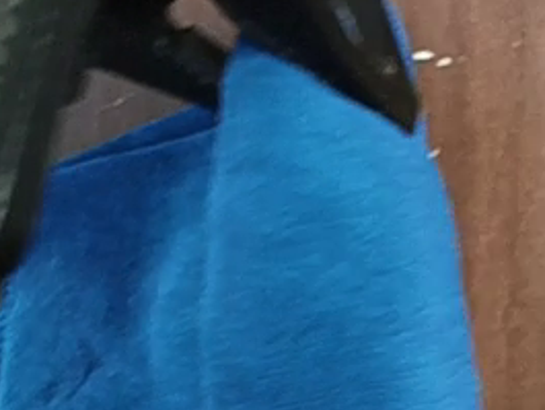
Measure the straight-line distance from the surface at (251,376) to the surface at (149,260). 3.3 in
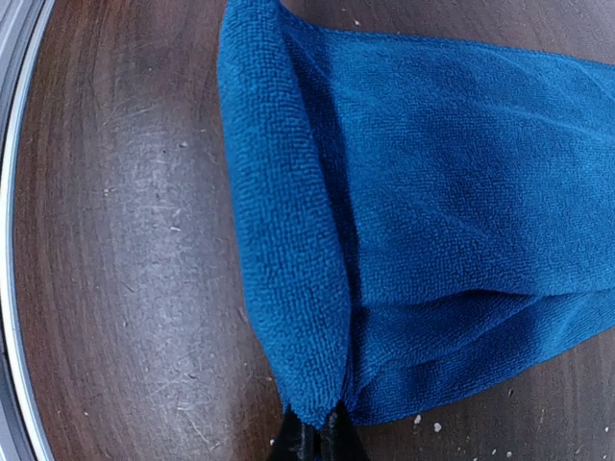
Measure the straight-line distance from the surface at (239,351) to the surface at (294,156). 2.6 in
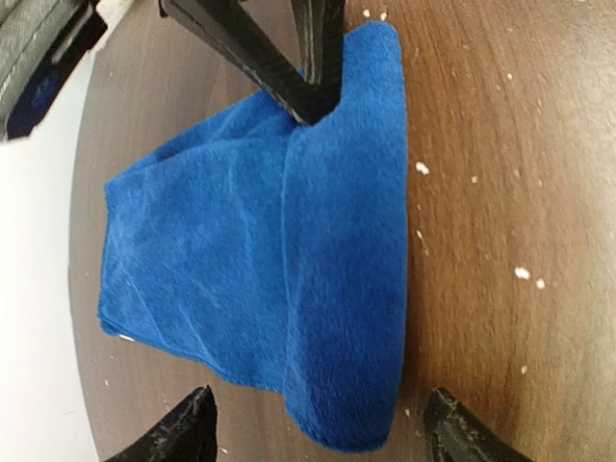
Measure the straight-line distance from the surface at (158,54) to the surface at (192,238). 8.9 in
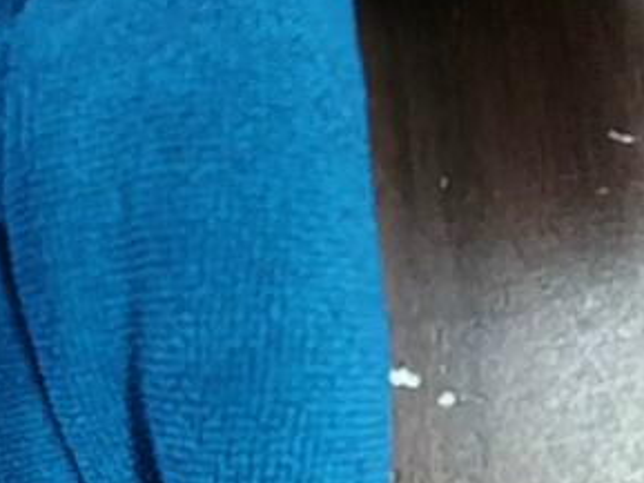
Measure the straight-line distance from the surface at (569,90) to the surface at (255,165). 2.4 in
